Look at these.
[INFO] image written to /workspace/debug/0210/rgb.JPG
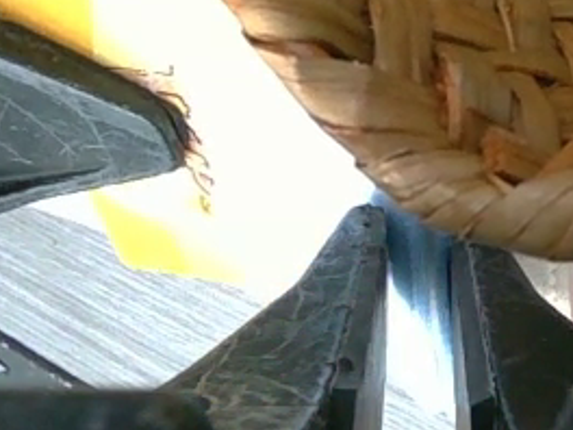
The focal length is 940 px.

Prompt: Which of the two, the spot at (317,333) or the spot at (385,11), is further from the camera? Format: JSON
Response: {"estimate": "spot at (317,333)"}

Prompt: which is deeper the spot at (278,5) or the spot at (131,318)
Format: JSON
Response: {"estimate": "spot at (131,318)"}

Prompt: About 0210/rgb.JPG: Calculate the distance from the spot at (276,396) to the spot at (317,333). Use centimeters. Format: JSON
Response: {"estimate_cm": 1.7}

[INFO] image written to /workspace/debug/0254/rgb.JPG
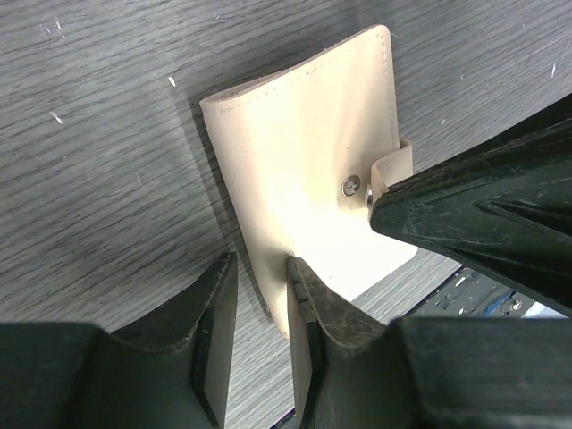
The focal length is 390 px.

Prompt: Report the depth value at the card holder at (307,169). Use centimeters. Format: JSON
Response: {"estimate_cm": 13.4}

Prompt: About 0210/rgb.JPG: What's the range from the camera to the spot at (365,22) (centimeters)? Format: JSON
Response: {"estimate_cm": 6.9}

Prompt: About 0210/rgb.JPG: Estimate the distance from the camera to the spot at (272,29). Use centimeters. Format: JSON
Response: {"estimate_cm": 6.5}

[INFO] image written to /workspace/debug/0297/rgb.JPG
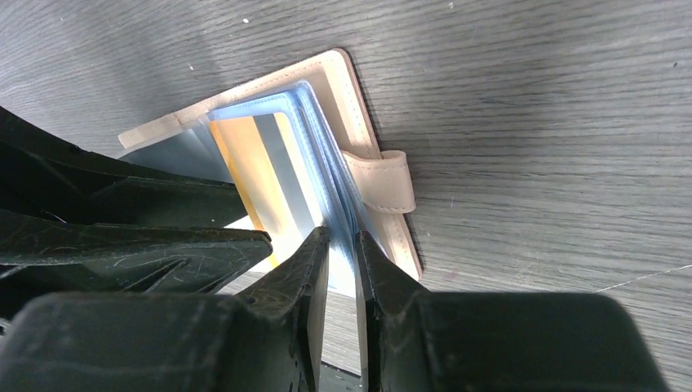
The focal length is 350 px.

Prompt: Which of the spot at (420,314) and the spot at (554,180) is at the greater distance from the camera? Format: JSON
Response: {"estimate": "spot at (554,180)"}

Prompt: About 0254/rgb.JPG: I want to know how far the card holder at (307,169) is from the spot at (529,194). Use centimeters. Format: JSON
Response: {"estimate_cm": 6.7}

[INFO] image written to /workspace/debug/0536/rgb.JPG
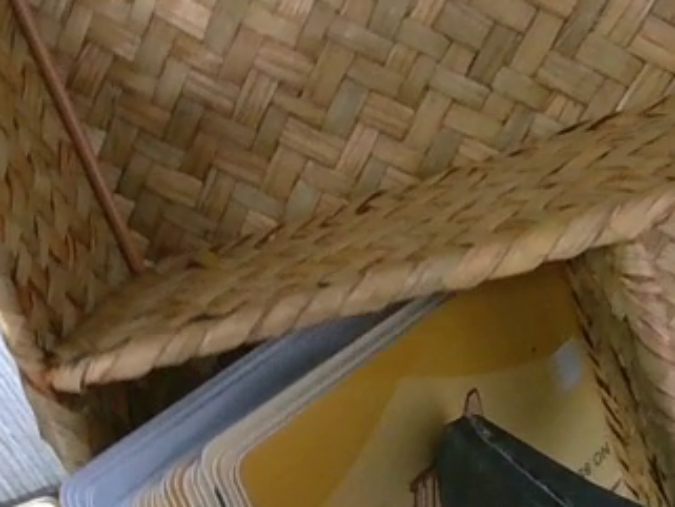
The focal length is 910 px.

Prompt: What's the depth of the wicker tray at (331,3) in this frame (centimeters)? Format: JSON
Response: {"estimate_cm": 17.3}

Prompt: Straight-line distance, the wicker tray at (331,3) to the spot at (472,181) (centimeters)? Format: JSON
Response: {"estimate_cm": 4.2}

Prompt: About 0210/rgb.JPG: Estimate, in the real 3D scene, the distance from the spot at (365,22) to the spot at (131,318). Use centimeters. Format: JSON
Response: {"estimate_cm": 20.6}

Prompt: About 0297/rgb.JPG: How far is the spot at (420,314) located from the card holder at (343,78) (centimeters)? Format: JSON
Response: {"estimate_cm": 10.2}

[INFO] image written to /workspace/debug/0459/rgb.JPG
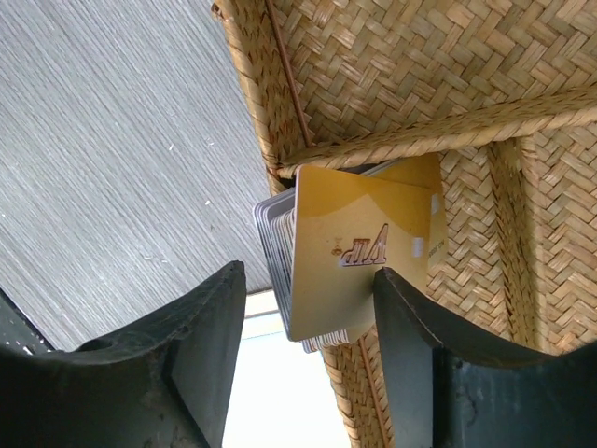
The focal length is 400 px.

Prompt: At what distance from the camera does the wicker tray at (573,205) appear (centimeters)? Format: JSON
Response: {"estimate_cm": 18.0}

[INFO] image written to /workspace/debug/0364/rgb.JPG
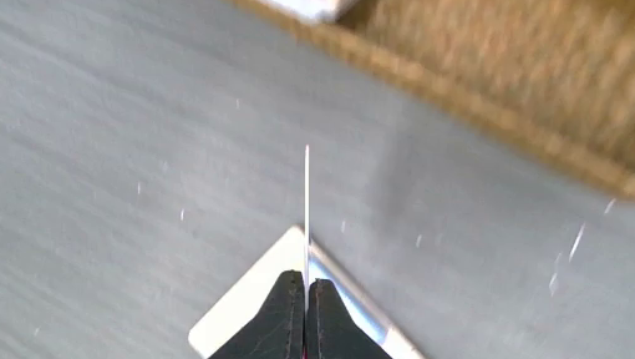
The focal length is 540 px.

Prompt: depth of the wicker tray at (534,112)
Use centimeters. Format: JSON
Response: {"estimate_cm": 30.5}

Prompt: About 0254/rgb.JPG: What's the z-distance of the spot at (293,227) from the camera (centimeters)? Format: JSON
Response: {"estimate_cm": 14.0}

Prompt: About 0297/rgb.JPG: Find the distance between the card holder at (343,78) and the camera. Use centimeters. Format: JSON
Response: {"estimate_cm": 12.4}

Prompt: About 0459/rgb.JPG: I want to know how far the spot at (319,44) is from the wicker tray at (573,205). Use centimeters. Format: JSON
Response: {"estimate_cm": 13.9}

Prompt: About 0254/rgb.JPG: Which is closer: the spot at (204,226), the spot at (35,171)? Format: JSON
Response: {"estimate": "spot at (35,171)"}

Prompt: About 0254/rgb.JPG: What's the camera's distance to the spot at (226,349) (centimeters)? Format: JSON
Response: {"estimate_cm": 11.1}

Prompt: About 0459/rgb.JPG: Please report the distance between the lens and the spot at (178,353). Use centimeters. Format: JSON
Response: {"estimate_cm": 7.4}

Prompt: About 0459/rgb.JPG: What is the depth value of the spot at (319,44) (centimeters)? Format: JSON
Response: {"estimate_cm": 18.3}

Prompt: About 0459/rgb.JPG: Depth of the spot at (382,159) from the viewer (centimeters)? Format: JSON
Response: {"estimate_cm": 13.4}

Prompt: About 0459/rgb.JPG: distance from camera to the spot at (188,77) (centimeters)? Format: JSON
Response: {"estimate_cm": 20.2}

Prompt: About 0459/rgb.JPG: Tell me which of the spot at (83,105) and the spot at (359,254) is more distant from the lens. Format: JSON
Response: {"estimate": "spot at (83,105)"}

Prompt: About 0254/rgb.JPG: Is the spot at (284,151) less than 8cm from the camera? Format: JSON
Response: {"estimate": false}

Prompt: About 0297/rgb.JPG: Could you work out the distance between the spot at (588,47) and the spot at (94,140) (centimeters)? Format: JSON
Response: {"estimate_cm": 29.6}

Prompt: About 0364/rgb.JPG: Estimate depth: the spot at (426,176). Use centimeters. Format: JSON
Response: {"estimate_cm": 31.7}

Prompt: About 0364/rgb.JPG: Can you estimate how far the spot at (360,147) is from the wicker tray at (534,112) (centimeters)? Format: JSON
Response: {"estimate_cm": 10.0}

